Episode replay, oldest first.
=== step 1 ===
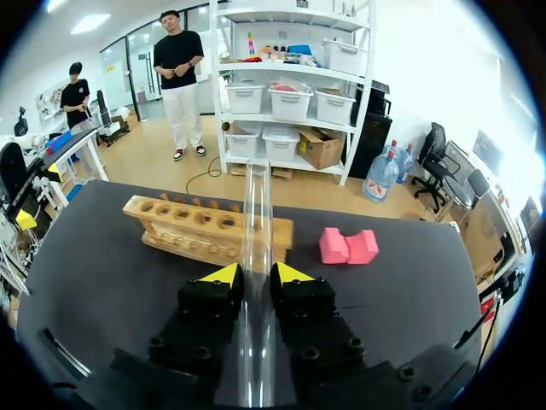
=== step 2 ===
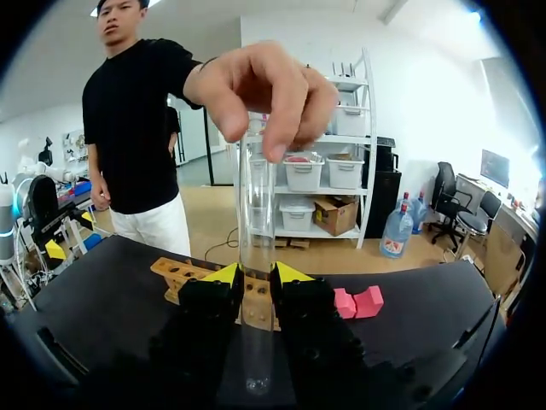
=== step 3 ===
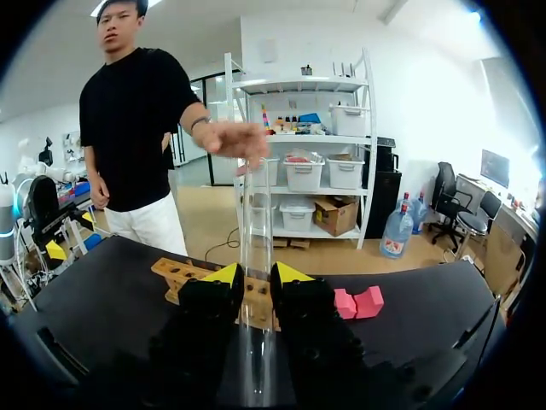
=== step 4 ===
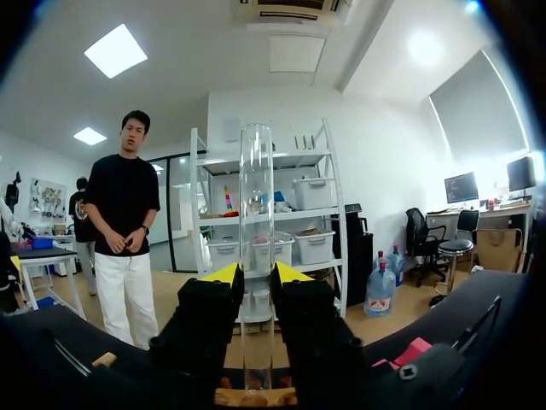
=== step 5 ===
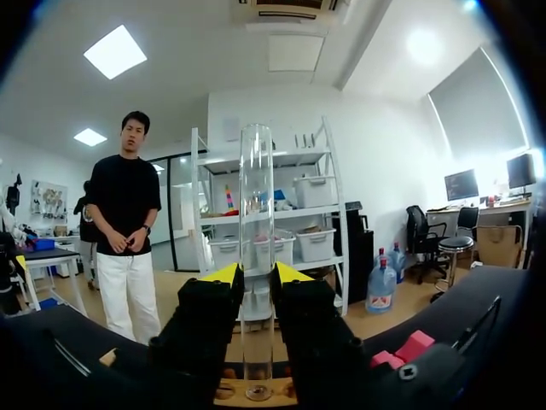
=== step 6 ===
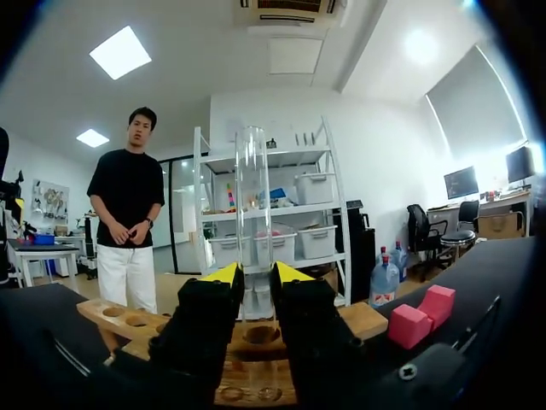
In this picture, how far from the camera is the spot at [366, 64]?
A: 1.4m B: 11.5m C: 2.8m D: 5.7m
A
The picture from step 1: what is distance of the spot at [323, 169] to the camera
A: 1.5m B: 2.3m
A
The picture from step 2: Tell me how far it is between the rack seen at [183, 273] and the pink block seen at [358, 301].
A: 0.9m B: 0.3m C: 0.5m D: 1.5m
B
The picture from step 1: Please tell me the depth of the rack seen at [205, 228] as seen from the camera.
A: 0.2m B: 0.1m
A
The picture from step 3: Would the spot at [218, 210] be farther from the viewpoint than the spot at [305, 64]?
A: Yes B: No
A
